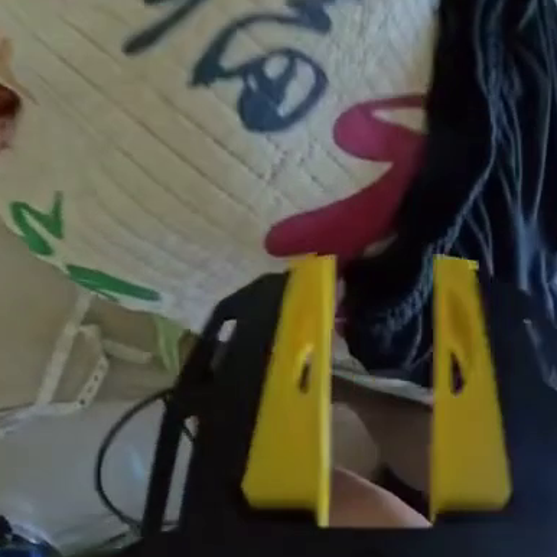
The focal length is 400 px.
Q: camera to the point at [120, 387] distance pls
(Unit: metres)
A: Maybe 0.666 metres.
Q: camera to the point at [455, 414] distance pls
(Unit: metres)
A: Maybe 0.070 metres.
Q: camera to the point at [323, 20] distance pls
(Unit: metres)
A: Maybe 0.148 metres.
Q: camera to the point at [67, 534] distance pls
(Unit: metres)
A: Maybe 0.678 metres.
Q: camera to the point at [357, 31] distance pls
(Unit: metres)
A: Maybe 0.156 metres.
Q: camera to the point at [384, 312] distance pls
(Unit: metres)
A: Maybe 0.191 metres.
